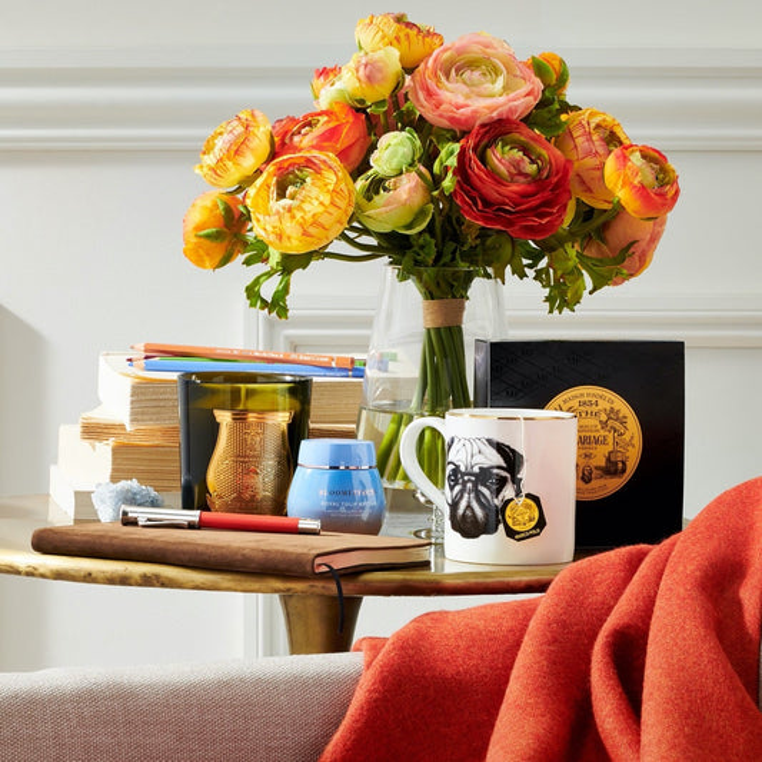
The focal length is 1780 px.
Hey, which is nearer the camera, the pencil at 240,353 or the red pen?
red pen
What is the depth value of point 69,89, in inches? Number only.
64.6
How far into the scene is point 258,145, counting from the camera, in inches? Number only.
42.5
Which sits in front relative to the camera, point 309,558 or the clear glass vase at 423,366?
point 309,558
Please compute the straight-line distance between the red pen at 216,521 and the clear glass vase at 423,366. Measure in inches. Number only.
7.0
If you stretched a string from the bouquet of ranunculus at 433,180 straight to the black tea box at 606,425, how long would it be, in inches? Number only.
7.1
